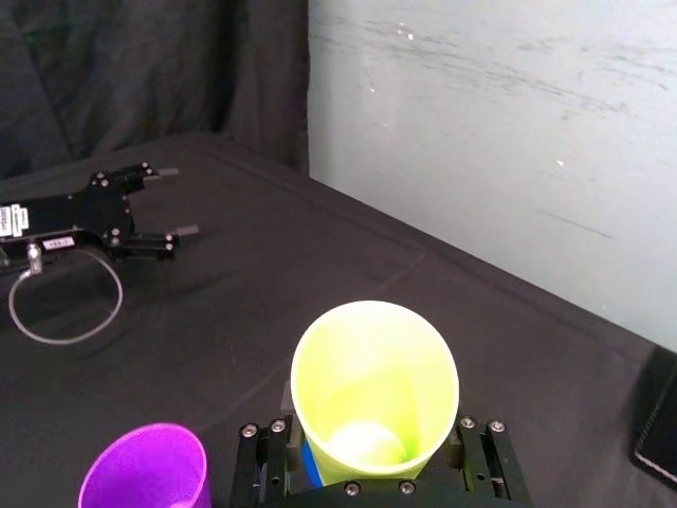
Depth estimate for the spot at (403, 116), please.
The spot at (403, 116) is at a depth of 83.5 centimeters.
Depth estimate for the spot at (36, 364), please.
The spot at (36, 364) is at a depth of 37.8 centimeters.
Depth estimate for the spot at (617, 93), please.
The spot at (617, 93) is at a depth of 56.5 centimeters.
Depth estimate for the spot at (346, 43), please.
The spot at (346, 43) is at a depth of 85.8 centimeters.
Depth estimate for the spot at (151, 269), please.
The spot at (151, 269) is at a depth of 49.1 centimeters.
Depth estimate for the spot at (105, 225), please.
The spot at (105, 225) is at a depth of 35.0 centimeters.
